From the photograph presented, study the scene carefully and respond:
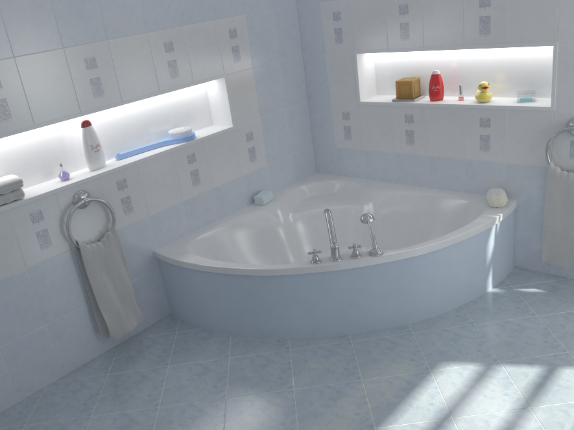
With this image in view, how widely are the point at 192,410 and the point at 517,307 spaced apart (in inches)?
72.2

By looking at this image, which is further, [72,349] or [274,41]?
[274,41]

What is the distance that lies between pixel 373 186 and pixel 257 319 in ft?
4.44

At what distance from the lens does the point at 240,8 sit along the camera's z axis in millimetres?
3647

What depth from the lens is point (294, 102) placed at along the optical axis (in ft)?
13.6

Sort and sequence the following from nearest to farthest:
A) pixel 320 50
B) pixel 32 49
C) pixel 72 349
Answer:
1. pixel 32 49
2. pixel 72 349
3. pixel 320 50

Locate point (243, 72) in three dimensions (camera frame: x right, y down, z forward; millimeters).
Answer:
(-282, -927, 3748)

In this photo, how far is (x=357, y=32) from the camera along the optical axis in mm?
3768

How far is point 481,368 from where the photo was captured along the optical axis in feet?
9.00

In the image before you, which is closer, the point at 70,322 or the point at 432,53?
the point at 70,322

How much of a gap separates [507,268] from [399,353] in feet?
3.35

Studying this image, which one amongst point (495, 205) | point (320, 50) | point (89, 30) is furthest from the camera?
point (320, 50)

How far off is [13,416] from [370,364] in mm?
1815

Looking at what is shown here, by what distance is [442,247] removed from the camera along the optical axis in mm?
3061

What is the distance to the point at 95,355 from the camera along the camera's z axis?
3.25 m

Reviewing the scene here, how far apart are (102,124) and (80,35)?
1.75 ft

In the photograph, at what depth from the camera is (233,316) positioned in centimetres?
323

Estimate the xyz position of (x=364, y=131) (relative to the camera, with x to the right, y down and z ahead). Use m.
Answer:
(0.53, -0.58, 4.01)

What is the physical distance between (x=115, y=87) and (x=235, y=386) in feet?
5.58

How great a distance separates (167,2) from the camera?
3.25m

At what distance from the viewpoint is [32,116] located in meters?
2.79

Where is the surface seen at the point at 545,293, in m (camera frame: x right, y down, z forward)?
(1.46, 0.45, 3.27)

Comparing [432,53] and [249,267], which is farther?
[432,53]
